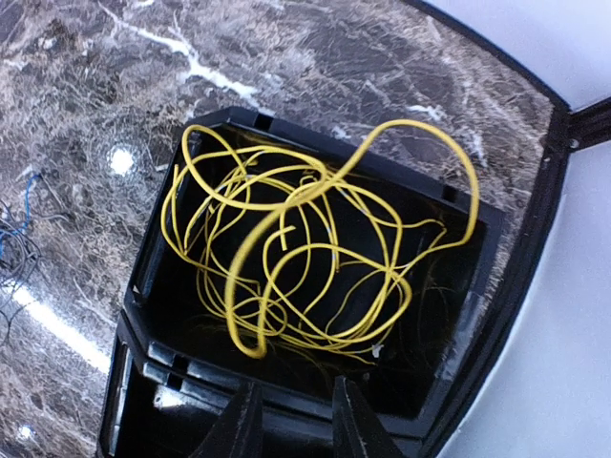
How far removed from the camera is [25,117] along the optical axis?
211 millimetres

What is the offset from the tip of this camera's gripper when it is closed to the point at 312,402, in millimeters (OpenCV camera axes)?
(7, 25, 38)

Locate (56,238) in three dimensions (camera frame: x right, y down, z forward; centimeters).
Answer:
(-18.7, 0.6, 20.8)

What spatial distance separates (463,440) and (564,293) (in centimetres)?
16.4

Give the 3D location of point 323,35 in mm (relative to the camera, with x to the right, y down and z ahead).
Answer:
(20, -148, 220)

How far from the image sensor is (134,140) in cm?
21.3

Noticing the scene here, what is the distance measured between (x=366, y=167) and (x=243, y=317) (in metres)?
0.121

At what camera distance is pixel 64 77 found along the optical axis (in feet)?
0.700

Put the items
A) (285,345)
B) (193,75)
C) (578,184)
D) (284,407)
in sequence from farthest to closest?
(578,184), (193,75), (285,345), (284,407)

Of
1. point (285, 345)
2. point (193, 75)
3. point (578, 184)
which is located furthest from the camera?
point (578, 184)

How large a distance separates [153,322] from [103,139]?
0.149 m

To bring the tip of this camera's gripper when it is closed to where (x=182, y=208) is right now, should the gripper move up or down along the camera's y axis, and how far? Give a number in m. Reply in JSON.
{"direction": "up", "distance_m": 0.063}

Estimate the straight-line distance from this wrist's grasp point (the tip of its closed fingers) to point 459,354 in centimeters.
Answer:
8.7

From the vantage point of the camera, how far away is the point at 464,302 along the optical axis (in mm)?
136

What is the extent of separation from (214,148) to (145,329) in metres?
0.096

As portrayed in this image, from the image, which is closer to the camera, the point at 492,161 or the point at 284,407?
the point at 284,407

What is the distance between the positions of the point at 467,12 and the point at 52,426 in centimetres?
53.2

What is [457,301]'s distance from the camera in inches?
5.55

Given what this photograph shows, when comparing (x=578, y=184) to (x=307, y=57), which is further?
(x=578, y=184)

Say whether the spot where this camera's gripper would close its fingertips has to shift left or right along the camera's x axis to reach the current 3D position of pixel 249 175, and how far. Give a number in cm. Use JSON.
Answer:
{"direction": "left", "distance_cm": 2.5}

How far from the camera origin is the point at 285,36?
0.219 meters

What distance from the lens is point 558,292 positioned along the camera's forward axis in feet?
0.739

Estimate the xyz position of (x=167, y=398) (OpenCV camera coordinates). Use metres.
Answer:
(-0.093, 0.122, 0.203)

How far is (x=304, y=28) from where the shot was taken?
22.0cm

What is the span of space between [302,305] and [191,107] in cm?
15.7

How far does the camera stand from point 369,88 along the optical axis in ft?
0.718

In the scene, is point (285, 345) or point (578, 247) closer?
point (285, 345)
